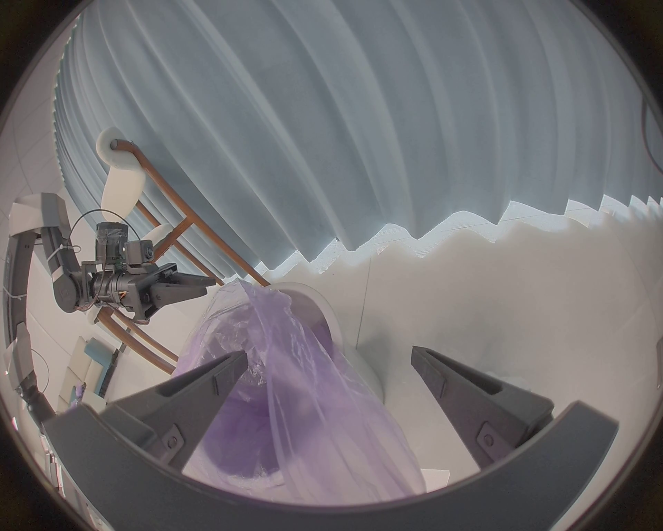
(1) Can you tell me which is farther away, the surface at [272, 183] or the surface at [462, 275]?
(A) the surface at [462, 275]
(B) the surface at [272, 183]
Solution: (B) the surface at [272, 183]
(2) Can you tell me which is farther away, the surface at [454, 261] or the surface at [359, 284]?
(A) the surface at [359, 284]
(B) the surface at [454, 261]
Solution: (A) the surface at [359, 284]
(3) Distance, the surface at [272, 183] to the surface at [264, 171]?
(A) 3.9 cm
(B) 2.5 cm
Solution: (A) 3.9 cm
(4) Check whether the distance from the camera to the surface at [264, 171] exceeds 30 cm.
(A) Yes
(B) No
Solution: (A) Yes
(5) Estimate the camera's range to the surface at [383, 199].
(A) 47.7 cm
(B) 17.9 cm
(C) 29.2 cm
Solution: (A) 47.7 cm
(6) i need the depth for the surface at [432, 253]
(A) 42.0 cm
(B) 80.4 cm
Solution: (A) 42.0 cm
